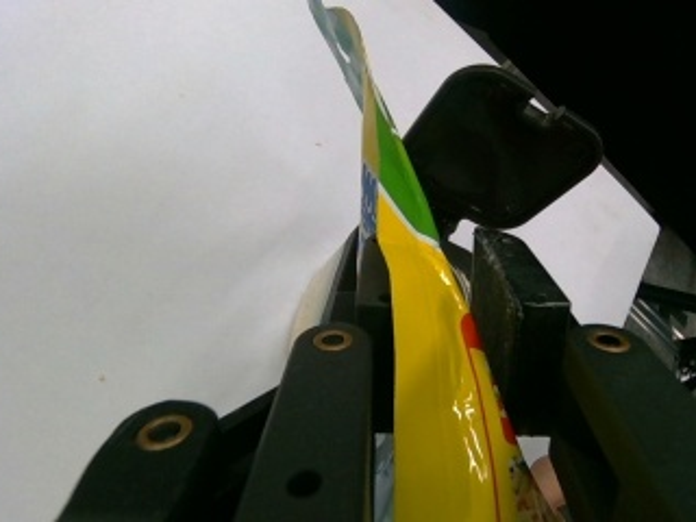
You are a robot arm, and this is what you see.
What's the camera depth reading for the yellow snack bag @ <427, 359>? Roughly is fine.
8 cm
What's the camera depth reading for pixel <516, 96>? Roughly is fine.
17 cm
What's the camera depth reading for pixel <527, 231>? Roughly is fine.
36 cm
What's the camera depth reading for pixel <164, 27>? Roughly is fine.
31 cm
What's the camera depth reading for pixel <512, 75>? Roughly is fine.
17 cm
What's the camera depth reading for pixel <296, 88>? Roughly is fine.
33 cm
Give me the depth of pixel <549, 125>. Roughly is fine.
18 cm
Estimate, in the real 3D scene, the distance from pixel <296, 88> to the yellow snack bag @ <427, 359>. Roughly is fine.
29 cm
